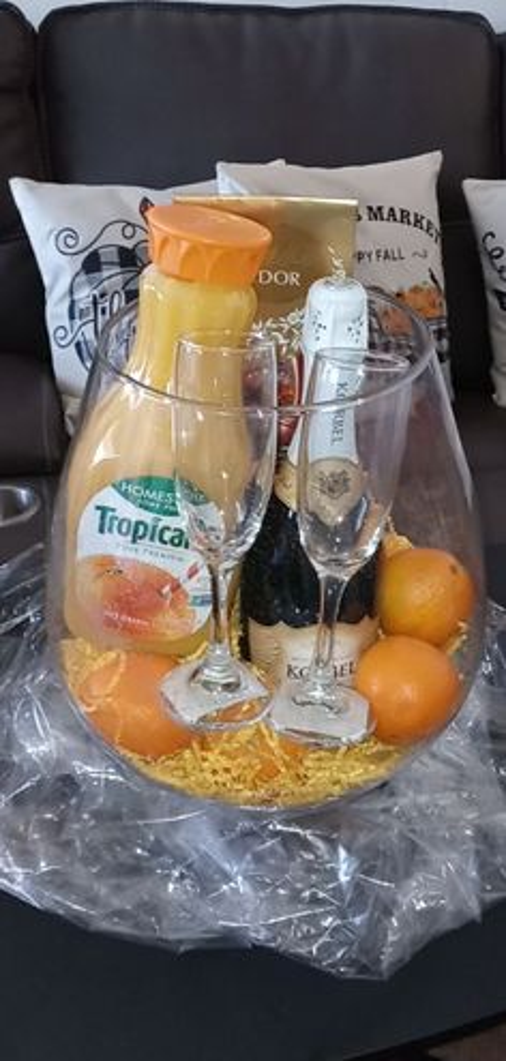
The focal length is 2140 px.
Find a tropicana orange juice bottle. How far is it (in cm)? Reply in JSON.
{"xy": [138, 444], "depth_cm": 126.8}
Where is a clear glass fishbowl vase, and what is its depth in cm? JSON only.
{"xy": [266, 569], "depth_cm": 132.5}
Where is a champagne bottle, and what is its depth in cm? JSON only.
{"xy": [279, 539], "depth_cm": 132.5}
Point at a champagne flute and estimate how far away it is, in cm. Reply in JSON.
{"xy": [224, 502], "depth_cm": 122.9}
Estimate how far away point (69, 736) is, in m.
1.391
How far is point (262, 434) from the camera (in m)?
1.185
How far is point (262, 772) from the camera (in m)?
1.274
